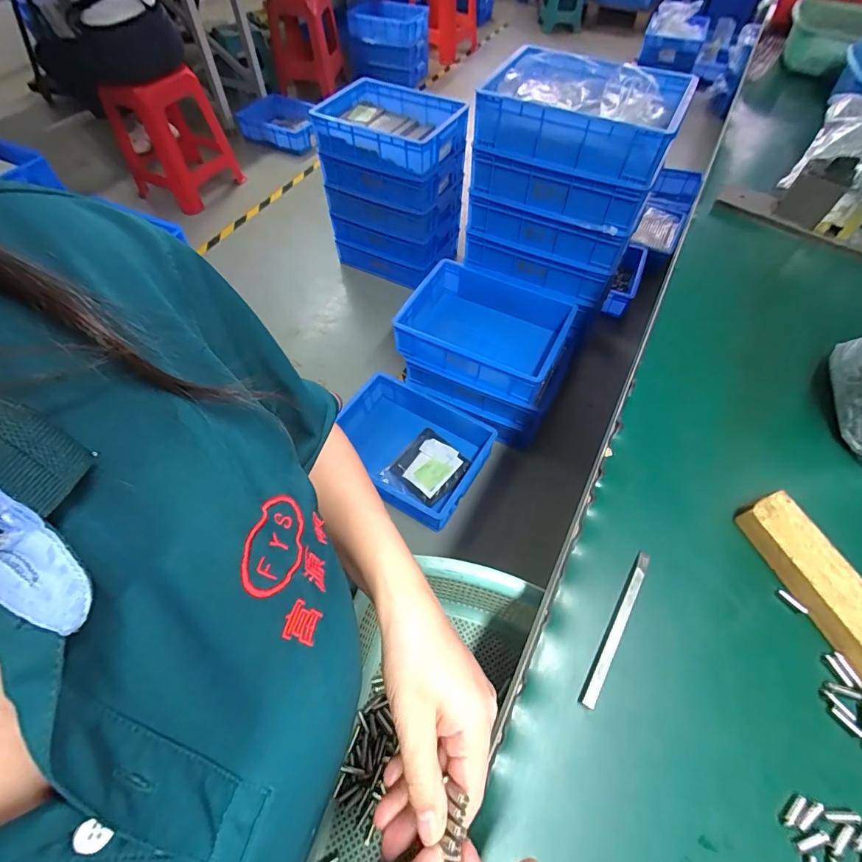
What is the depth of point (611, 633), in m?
0.31
